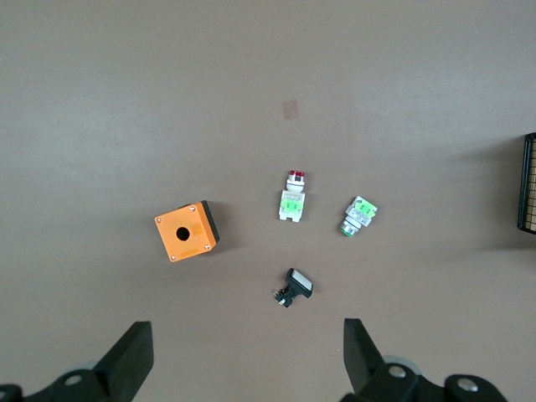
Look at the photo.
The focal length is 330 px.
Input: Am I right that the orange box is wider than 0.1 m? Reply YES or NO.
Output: NO.
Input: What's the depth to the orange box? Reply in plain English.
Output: Close to 0.521 m.
